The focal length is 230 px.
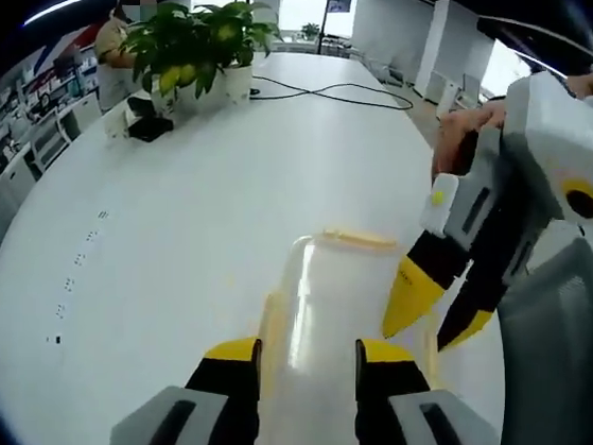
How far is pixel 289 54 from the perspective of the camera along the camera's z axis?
1198mm

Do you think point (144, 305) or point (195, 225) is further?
point (195, 225)

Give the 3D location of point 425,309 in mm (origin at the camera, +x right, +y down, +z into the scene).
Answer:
(68, 45, 97)

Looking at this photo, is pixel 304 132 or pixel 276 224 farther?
pixel 304 132

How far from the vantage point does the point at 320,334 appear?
0.611ft

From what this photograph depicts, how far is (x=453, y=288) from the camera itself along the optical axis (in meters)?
0.218

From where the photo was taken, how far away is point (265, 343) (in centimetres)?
17.8

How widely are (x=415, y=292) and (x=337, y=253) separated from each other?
14.6 cm

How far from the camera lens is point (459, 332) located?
0.341 ft

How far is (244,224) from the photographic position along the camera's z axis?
26.3cm

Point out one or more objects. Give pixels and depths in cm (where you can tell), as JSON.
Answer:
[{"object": "yellow latch", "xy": [272, 324], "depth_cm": 19.0}, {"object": "black cable", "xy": [324, 90]}, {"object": "clear plastic food container", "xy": [329, 324]}, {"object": "potted plant", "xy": [191, 43]}, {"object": "big white counter", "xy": [186, 218], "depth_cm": 26.4}]

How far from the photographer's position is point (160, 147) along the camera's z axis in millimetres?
381

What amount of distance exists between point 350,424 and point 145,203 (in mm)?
369

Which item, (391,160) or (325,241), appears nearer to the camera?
(325,241)

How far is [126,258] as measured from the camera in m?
0.220

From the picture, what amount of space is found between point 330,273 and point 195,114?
0.505 m

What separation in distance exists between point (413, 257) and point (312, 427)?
0.533 ft

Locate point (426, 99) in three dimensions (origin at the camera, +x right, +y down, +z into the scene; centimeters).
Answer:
(254.0, -251.7, 341.9)
